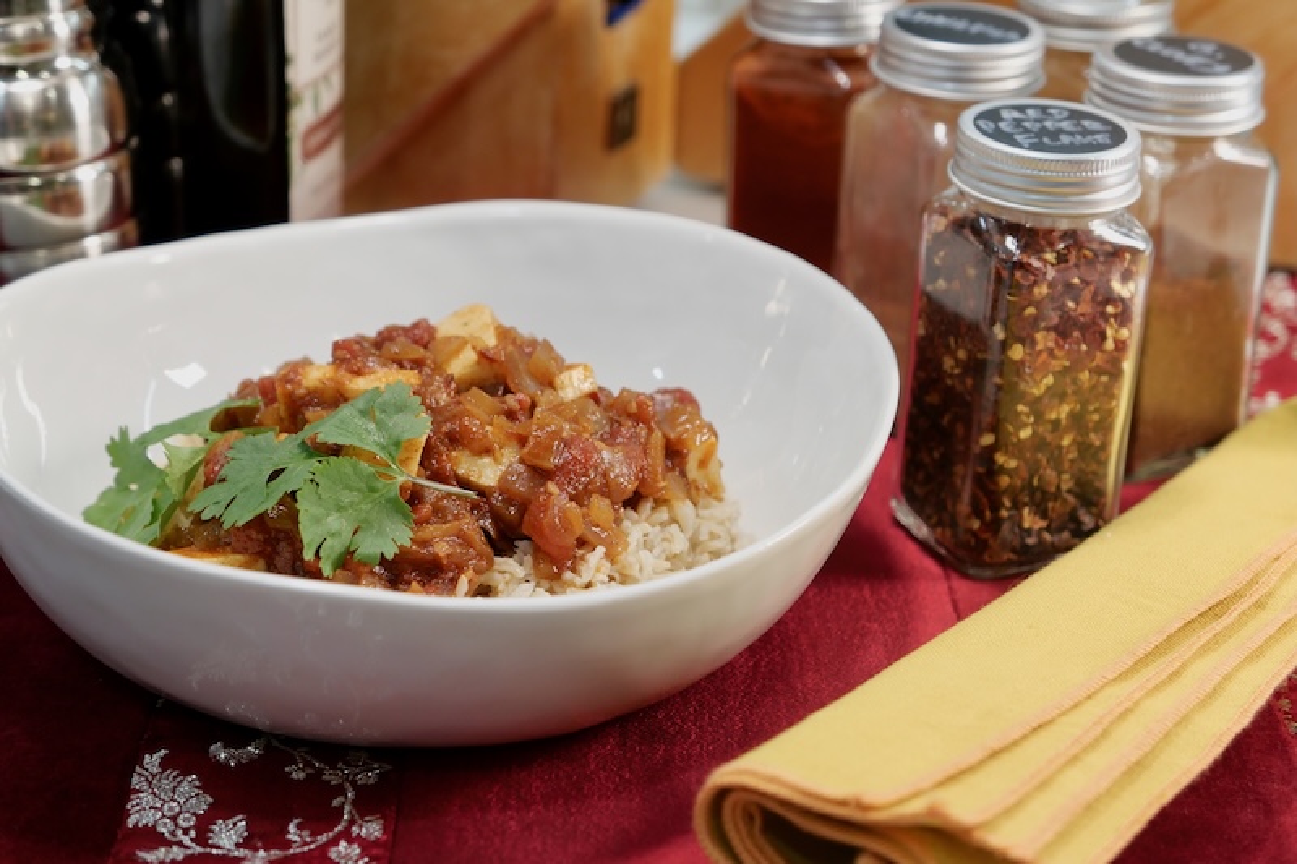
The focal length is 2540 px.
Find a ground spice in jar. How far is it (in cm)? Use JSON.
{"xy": [1023, 344], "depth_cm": 57.7}
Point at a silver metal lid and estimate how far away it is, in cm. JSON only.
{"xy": [1046, 156], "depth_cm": 56.6}
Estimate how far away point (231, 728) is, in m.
0.530
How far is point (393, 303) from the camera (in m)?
0.665
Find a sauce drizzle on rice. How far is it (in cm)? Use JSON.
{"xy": [493, 446], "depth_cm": 55.8}
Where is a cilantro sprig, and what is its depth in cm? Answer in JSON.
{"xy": [307, 477], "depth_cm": 53.3}
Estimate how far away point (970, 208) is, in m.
0.587
